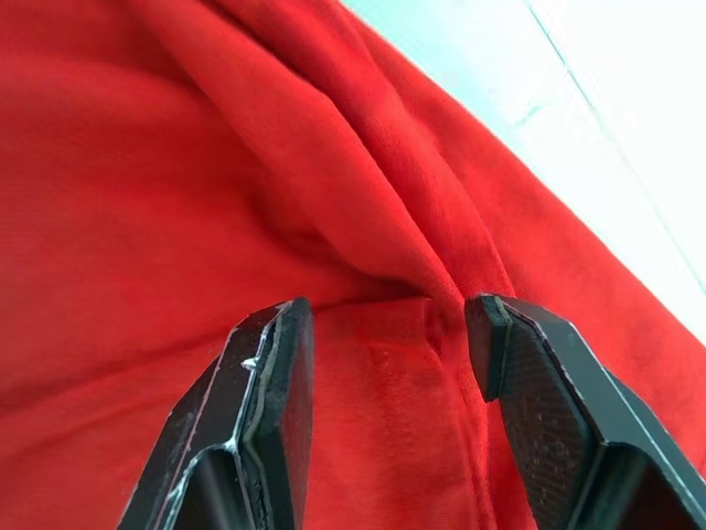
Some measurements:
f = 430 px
more distant: pixel <485, 426> or pixel <552, 420>	pixel <485, 426>
distance from camera to pixel <528, 288>	0.116 m
nearer item, pixel <597, 216> vs pixel <297, 57>	pixel <297, 57>
pixel <94, 364> distance from lens	0.095 m
measured depth of pixel <414, 261>	0.097 m
pixel <528, 288> / pixel <414, 261> distance	0.039 m
